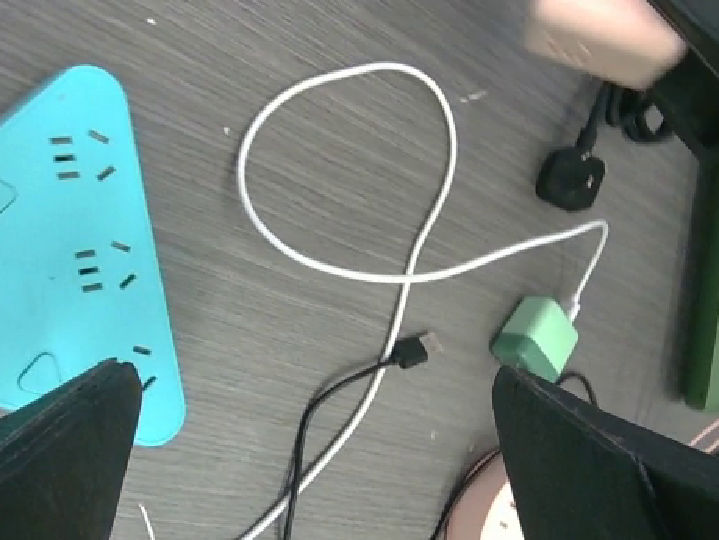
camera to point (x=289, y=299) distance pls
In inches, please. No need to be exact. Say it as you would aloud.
twelve inches
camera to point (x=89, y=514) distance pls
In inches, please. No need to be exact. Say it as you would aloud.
four inches
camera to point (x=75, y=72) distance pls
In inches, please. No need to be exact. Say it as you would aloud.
nine inches
